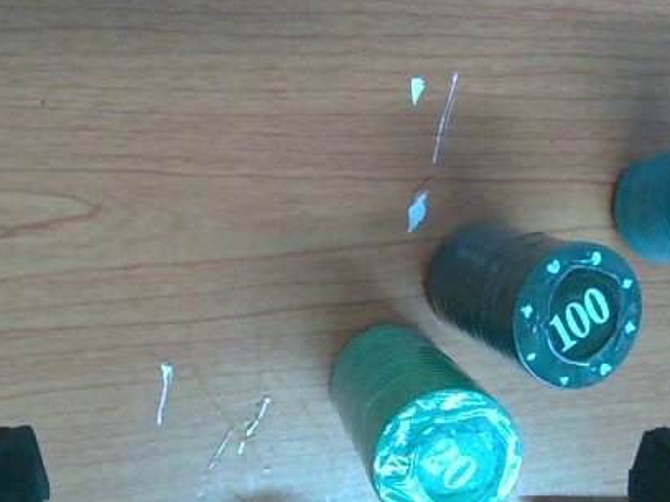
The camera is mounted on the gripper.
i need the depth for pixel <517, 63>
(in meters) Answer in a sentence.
Pixel <517, 63> lies at roughly 0.210 m from the camera.
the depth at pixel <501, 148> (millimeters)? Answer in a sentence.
The estimated depth of pixel <501, 148> from the camera is 212 mm.
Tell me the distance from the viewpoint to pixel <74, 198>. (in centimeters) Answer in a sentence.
The camera sees pixel <74, 198> at a depth of 18.5 cm.
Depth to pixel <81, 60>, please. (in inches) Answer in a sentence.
Relative to the camera, pixel <81, 60> sits at a depth of 7.1 in.
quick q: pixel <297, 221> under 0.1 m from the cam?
no
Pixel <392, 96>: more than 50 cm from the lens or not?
no
